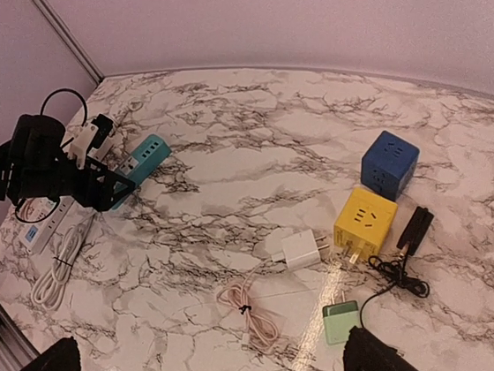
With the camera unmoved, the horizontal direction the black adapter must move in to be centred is left.
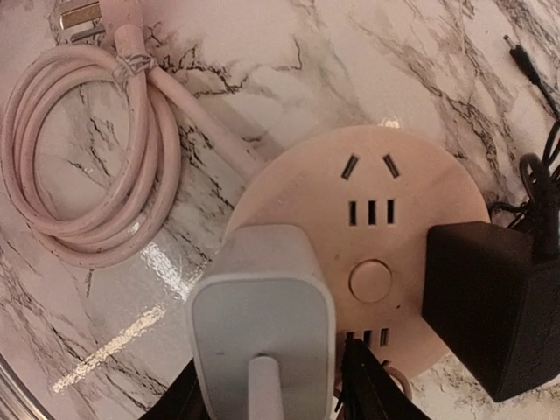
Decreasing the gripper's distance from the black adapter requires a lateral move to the right.
